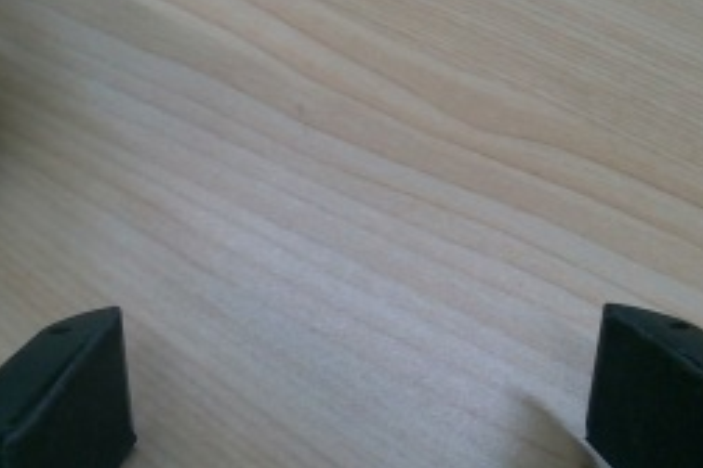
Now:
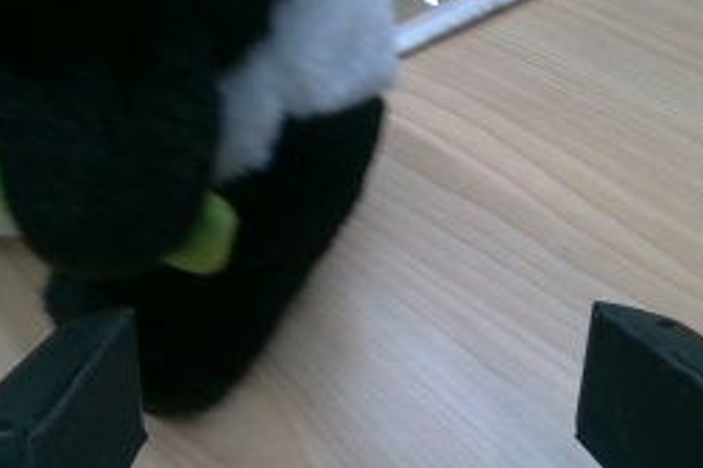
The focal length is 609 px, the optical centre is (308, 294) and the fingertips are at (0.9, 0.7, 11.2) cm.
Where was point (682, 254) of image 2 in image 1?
[440, 98]
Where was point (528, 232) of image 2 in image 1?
[255, 94]
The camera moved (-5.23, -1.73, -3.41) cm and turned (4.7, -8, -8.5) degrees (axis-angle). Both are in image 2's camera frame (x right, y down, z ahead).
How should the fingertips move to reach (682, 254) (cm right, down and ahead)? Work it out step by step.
Same point in image 1: (440, 98)
Lens distortion: small
With the camera's turn undone = (440, 98) rotated by (-4.7, 8, 8.5) degrees = (553, 173)
Parallax in x = 553 − 682 = -129 px
Pixels from centre = 553 − 308 = 245 px
Depth = (focal length × move right − pixels from centre × move ahead) ÷ parallax = (609 × (-5.23) − 245 × (-3.41)) ÷ (-129) = (-3185.07 − (-835.45)) ÷ (-129) = -2349.62 ÷ (-129) = 18.2 cm
Right of the camera = (x − centre x) × depth ÷ focal length = (682 − 308) × 18.2 ÷ 609 = 11.2 cm
Down from the camera = (y − centre y) × depth ÷ focal length = (254 − 294) × 18.2 ÷ 609 = -1.2 cm
From the fingertips = (right, down, depth) − fingertips = (11.2, -1.2, 18.2) − (0.9, 0.7, 11.2) = (10.3, -1.9, 7.0) cm
Between the fingers? no
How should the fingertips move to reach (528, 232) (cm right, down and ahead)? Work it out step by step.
Same point in image 1: (255, 94)
Lens distortion: small
With the camera's turn undone = (255, 94) rotated by (-4.7, 8, 8.5) degrees = (366, 149)
Parallax in x = 366 − 528 = -162 px
Pixels from centre = 366 − 308 = 58 px
Depth = (focal length × move right − pixels from centre × move ahead) ÷ parallax = (609 × (-5.23) − 58 × (-3.41)) ÷ (-162) = (-3185.07 − (-197.78)) ÷ (-162) = -2987.29 ÷ (-162) = 18.4 cm
Right of the camera = (x − centre x) × depth ÷ focal length = (528 − 308) × 18.4 ÷ 609 = 6.6 cm
Down from the camera = (y − centre y) × depth ÷ focal length = (232 − 294) × 18.4 ÷ 609 = -1.9 cm
From the fingertips = (right, down, depth) − fingertips = (6.6, -1.9, 18.4) − (0.9, 0.7, 11.2) = (5.7, -2.6, 7.2) cm
Between the fingers? no
